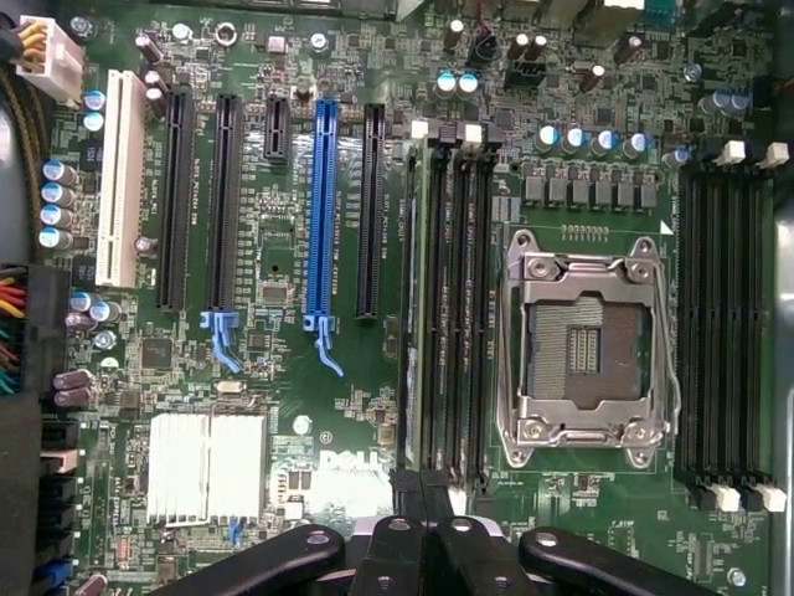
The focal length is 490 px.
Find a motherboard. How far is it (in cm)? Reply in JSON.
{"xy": [503, 229], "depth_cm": 21.5}
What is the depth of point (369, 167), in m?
0.21
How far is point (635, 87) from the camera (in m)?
0.22
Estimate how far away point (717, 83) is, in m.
0.23
